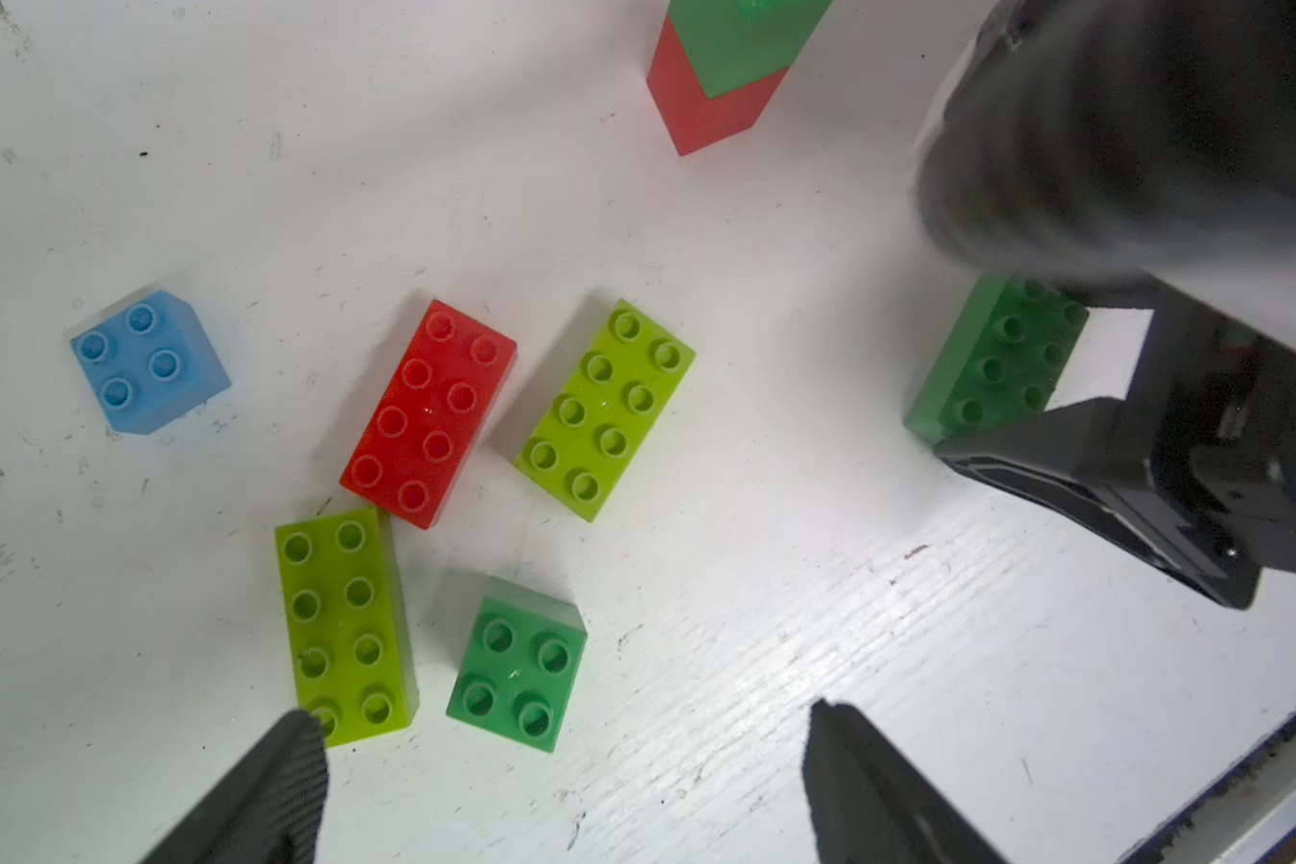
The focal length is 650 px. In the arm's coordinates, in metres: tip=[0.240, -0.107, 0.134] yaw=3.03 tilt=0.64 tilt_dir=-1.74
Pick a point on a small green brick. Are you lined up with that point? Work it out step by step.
Small green brick: at (518, 665)
Going straight down, the gripper lands at: (561, 624)
Gap right in the image ≈ -0.012 m
Gap up in the image ≈ -0.010 m
Image right, in the arm's axes = (cos(yaw), sin(yaw)) = (cos(3.03), sin(3.03)) = (-0.994, 0.111)
Image up, in the arm's axes = (-sin(yaw), cos(yaw)) = (-0.111, -0.994)
Move = gap right × image right + gap up × image up = -0.012 × (-0.994, 0.111) + (-0.010) × (-0.111, -0.994) = (0.013, 0.009) m
Goal = tip + move = (0.240, -0.107) + (0.013, 0.009) = (0.253, -0.098) m
Length of the move = √(0.013² + 0.009²) = 0.016 m
Lined up (within 0.02 m)? 0.016 < 0.02, so yes
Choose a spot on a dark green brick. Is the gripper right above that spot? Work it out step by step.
Dark green brick: at (994, 361)
Going straight down, the gripper lands at: (561, 624)
Gap right in the image ≈ 0.146 m
Gap up in the image ≈ 0.075 m
Image right, in the arm's axes = (cos(yaw), sin(yaw)) = (cos(3.03), sin(3.03)) = (-0.994, 0.111)
Image up, in the arm's axes = (-sin(yaw), cos(yaw)) = (-0.111, -0.994)
Move = gap right × image right + gap up × image up = 0.146 × (-0.994, 0.111) + 0.075 × (-0.111, -0.994) = (-0.153, -0.058) m
Goal = tip + move = (0.240, -0.107) + (-0.153, -0.058) = (0.087, -0.165) m
Length of the move = √((-0.153)² + (-0.058)²) = 0.164 m
Lined up (within 0.02 m)? 0.164 ≥ 0.02, so no
